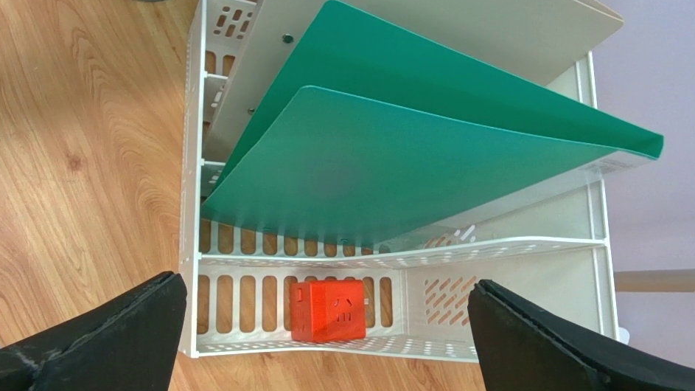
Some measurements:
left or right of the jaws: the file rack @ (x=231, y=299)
left
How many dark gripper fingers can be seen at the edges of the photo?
There are two gripper fingers in view.
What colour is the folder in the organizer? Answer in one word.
Green
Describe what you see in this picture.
A white plastic organizer with slotted sides stands on a wood-grain surface, holding a folder and other flat files. A small boxy object sits in its front compartment. Two dark gripper fingers reach in from the bottom corners.
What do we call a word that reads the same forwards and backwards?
It is called a palindrome.
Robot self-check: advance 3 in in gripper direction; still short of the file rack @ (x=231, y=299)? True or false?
true
